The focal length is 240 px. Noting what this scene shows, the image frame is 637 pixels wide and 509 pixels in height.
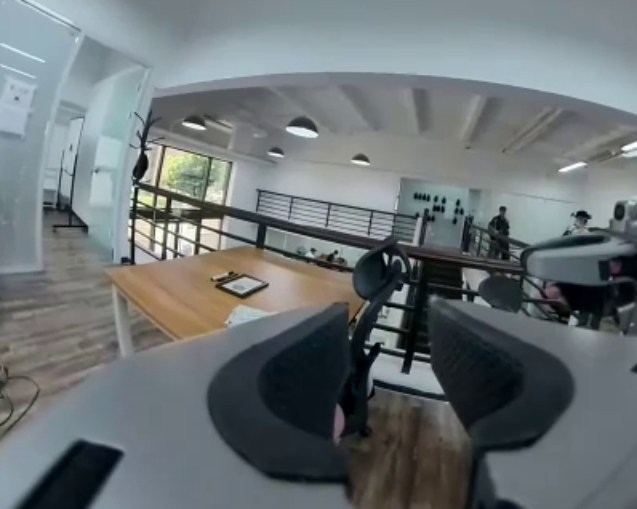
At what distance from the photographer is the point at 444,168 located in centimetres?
624.7

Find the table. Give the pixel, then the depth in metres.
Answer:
(176, 292), 1.030 metres

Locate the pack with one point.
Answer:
(247, 316)

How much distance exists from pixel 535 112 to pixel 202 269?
5.945 m

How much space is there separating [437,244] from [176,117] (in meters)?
8.033

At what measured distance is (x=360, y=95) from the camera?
15.752 ft

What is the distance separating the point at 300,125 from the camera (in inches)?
136.25

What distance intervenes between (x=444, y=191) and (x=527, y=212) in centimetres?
280.0

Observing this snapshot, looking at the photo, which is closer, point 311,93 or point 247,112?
point 311,93

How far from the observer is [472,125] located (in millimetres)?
4439

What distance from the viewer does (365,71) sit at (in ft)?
4.442

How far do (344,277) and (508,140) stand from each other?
661.9cm

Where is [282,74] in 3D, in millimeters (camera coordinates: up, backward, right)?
(1425, -1663, -380)

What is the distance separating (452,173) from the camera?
618.7 cm

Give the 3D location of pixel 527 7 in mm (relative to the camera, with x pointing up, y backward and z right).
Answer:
(1754, -693, 1423)

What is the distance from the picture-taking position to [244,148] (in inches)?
249.57

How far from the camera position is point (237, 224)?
8.148 metres

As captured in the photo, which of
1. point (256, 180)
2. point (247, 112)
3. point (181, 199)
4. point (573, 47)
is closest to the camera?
point (573, 47)
